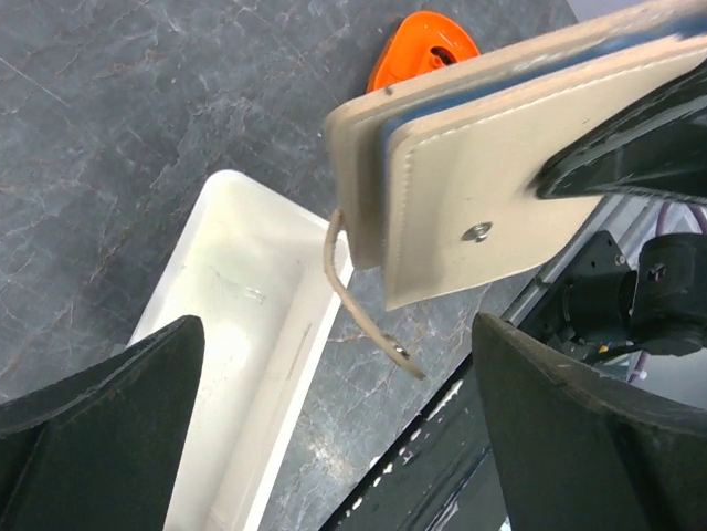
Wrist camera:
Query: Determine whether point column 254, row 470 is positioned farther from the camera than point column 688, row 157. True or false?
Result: True.
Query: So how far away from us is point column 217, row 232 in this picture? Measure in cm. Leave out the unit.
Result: 31.0
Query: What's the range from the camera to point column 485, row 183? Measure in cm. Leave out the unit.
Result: 11.2
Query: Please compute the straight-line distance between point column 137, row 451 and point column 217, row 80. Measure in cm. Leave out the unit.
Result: 29.6
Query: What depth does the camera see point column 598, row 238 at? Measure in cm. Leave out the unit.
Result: 49.9
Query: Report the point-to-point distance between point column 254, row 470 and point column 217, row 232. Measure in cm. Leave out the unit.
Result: 14.7
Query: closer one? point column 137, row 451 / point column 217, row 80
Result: point column 137, row 451
